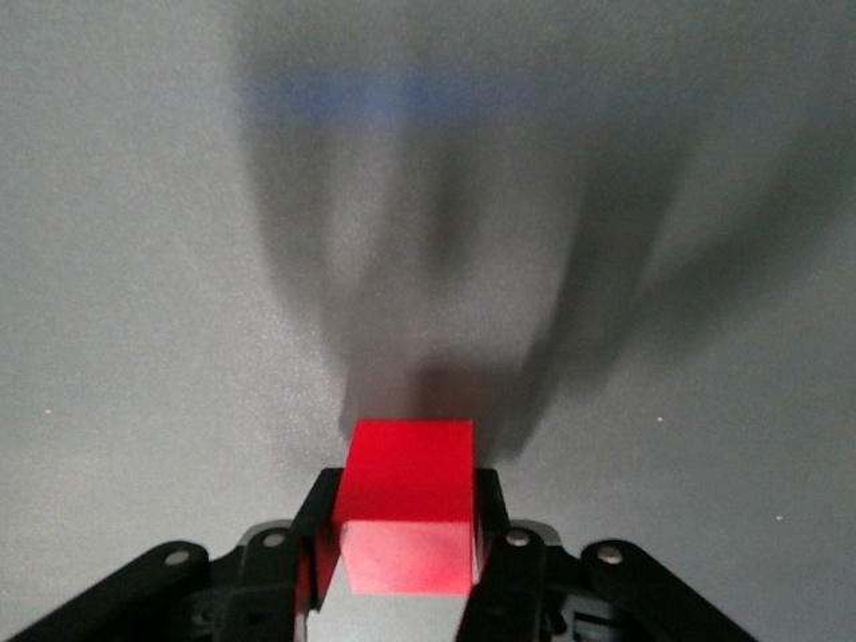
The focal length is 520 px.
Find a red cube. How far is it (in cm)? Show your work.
Location: (408, 502)
Edges: (404, 420), (404, 593)
Apparent size = 593 − 420 = 173 px
Real size ≈ 4.7 cm
Depth = focal length × real size ÷ apparent size = 520 × 4.7 ÷ 173 = 14.1 cm
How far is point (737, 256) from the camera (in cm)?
12.1
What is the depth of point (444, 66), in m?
0.10
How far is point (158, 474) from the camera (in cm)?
17.7
